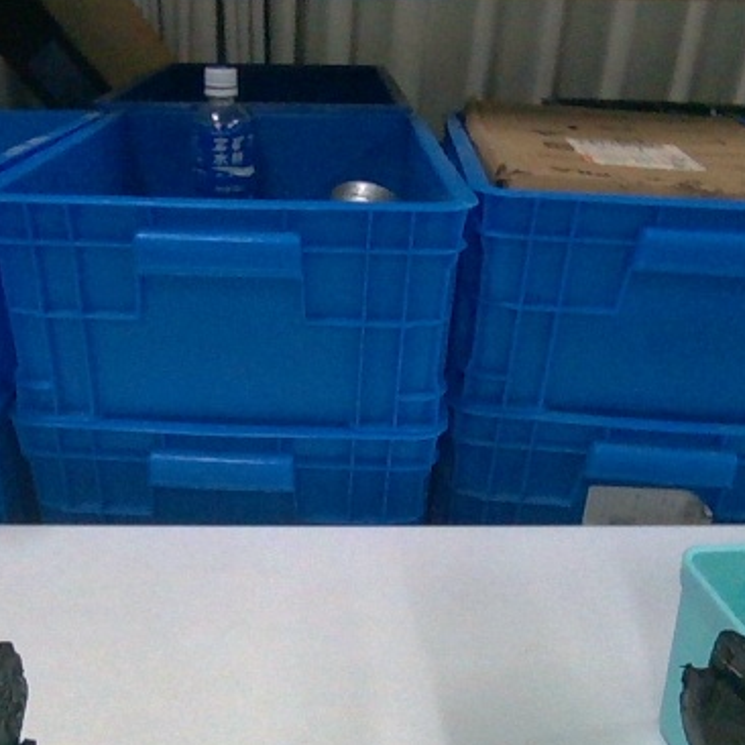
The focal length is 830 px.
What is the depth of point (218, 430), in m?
0.581
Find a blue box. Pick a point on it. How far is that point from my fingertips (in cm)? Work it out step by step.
Where the fingertips would meet: at (369, 656), depth ≈ 10.0 cm
Blue box: at (288, 306), depth ≈ 53.5 cm
Forward = object depth - fingertip depth = 53.5 - 10.0 = 43.5 cm
Right of the fingertips ≈ -1.5 cm
Down from the fingertips ≈ -12.9 cm
Straight-line distance = √(forward² + right² + down²) = √(43.5² + (-1.5)² + (-12.9)²) = 45.4 cm
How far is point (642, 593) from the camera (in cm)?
51.0
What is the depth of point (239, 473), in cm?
58.5
